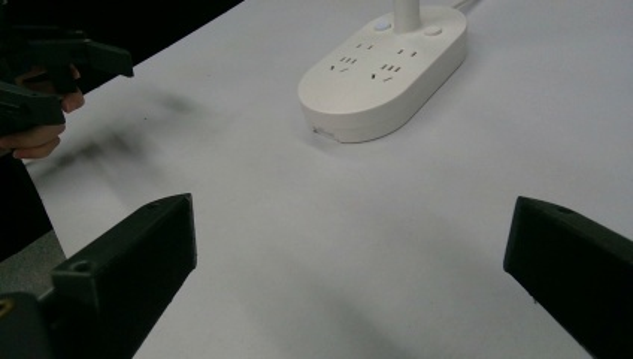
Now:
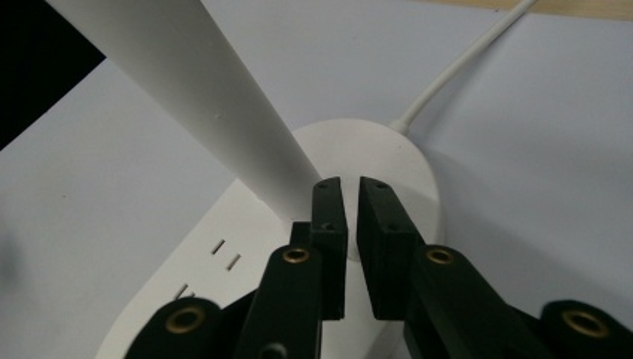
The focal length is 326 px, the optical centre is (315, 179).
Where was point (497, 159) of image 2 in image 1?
[488, 27]
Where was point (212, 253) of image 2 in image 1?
[357, 47]
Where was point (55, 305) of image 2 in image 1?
[226, 111]
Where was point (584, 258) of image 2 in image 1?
[526, 46]
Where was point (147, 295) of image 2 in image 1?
[321, 65]
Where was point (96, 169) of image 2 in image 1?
[230, 63]
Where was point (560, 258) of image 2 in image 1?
[516, 48]
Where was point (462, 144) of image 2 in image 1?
[470, 26]
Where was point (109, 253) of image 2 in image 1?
[260, 88]
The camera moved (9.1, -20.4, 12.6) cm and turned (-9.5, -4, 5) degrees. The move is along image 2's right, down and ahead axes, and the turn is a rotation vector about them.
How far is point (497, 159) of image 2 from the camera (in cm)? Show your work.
Same point in image 1: (488, 27)
Lens distortion: small
Corrected for the turn = (488, 27) rotated by (9.5, 4, -5) degrees = (520, -72)
Disparity in y = -72 - 159 = -231 px
Pixels from centre = -72 - 179 = -251 px
Depth = (focal length · move down - pixels from centre · move ahead) / disparity = (326 · (-20.4) - (-251) · 12.6) / (-231) = (-6650.4 - (-3162.6)) / (-231) = -3487.8 / (-231) = 15.1 cm
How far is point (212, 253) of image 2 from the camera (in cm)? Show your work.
Same point in image 1: (357, 47)
Lens distortion: small
Corrected for the turn = (357, 47) rotated by (9.5, 4, -5) degrees = (370, -28)
Disparity in y = -28 - 253 = -281 px
Pixels from centre = -28 - 179 = -207 px
Depth = (focal length · move down - pixels from centre · move ahead) / disparity = (326 · (-20.4) - (-207) · 12.6) / (-281) = (-6650.4 - (-2608.2)) / (-281) = -4042.2 / (-281) = 14.4 cm
